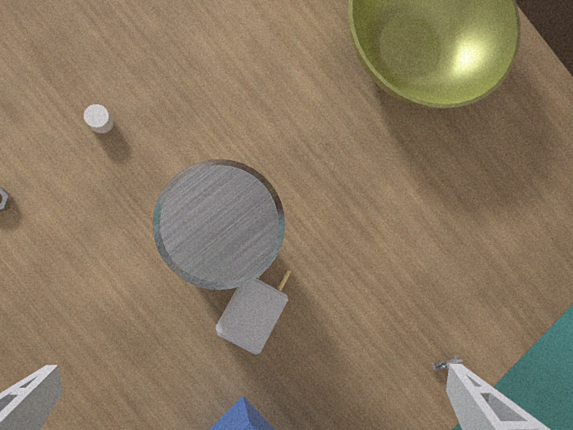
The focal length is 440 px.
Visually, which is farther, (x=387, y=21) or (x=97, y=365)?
(x=387, y=21)

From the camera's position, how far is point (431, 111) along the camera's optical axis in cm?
37.7

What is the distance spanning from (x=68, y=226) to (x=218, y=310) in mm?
126

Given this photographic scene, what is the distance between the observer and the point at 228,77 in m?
0.350

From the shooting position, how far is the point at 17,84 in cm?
32.3

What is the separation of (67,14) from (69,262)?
0.616ft

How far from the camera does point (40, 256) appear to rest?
31.4cm

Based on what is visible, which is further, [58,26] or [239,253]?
[58,26]

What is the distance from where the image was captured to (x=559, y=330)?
105.5 cm

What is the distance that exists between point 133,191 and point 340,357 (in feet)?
0.669

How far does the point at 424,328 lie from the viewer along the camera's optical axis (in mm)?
356

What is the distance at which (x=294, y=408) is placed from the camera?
0.333 meters

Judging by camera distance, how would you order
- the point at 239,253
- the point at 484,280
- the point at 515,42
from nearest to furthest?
the point at 239,253 < the point at 515,42 < the point at 484,280

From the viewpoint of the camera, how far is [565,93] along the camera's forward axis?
401 millimetres

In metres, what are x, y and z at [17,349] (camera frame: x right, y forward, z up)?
(-0.188, 0.305, -0.094)

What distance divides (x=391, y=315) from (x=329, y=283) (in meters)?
0.057

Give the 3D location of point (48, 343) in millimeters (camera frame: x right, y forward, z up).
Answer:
(-168, 309, -91)
